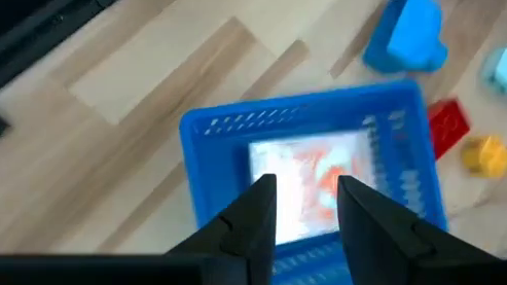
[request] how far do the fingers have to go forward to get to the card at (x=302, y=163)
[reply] Roughly 10.3 cm
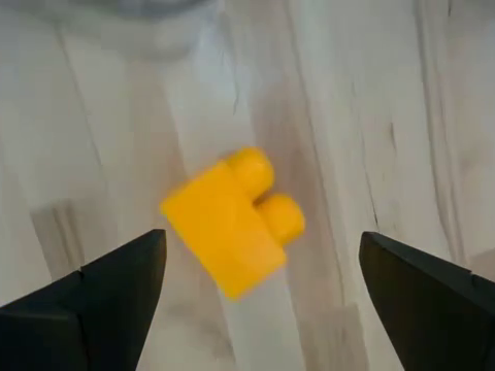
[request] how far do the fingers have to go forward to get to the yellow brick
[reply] Roughly 5.4 cm
